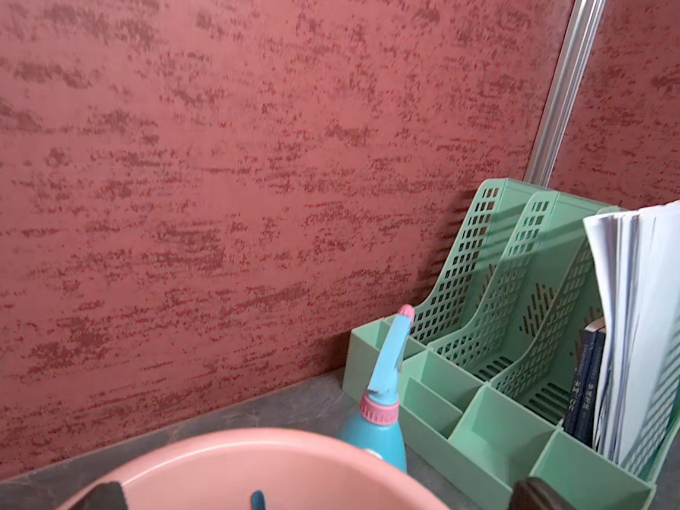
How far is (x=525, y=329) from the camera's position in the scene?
2.256 feet

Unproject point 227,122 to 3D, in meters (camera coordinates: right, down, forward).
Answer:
(-0.113, -0.123, 0.398)

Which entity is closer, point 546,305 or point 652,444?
point 652,444

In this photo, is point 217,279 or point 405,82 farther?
point 405,82

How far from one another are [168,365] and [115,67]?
0.292 metres

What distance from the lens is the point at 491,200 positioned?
67.2cm

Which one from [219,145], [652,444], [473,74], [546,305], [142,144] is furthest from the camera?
[546,305]

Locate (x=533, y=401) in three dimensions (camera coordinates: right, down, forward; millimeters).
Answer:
(285, 205, 606)

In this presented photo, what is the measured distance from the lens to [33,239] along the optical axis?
0.327 meters

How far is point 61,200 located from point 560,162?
78.5 centimetres

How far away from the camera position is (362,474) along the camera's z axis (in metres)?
0.205

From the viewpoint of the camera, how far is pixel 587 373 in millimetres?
417

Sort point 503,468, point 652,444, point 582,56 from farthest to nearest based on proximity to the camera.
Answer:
point 582,56 > point 652,444 > point 503,468

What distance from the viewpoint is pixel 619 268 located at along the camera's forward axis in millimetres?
397

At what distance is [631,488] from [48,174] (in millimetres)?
575

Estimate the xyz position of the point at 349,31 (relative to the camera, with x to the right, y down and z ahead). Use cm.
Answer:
(0.9, -22.8, 45.0)

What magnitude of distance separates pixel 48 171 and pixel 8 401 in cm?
21.1

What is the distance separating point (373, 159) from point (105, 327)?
1.207 ft

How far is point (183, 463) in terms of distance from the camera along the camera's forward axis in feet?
0.627

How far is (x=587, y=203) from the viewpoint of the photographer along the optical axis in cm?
61.3

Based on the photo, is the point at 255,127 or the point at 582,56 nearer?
the point at 255,127

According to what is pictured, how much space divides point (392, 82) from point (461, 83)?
13.7 centimetres

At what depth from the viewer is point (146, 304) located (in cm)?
40.9
